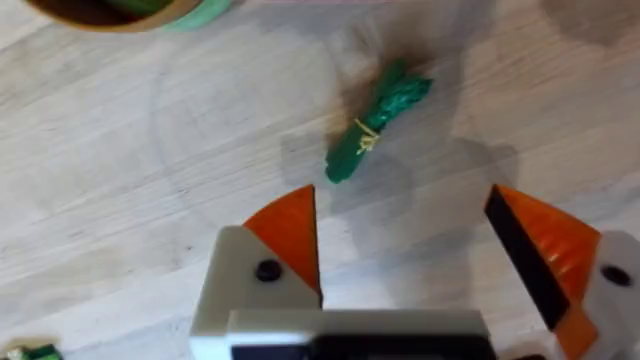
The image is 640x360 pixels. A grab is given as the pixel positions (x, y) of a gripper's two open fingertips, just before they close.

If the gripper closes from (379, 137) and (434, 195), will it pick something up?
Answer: No

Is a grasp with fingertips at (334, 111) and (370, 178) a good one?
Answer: Yes

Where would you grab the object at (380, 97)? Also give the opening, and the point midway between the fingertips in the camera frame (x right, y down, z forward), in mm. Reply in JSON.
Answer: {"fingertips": [[350, 102], [392, 140]], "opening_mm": 44, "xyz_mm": [42, -47, 279]}

